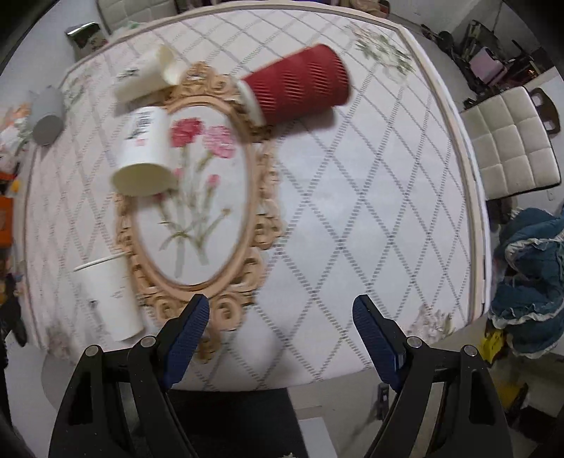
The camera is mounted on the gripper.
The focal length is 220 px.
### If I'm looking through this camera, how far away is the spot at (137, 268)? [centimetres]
21.9

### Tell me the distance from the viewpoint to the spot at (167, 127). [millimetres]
198

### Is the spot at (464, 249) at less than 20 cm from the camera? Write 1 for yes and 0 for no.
0

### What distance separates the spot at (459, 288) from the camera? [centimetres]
24.8

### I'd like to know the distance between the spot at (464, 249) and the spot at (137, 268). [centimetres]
46.5

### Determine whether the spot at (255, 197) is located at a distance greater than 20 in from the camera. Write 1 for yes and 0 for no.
0

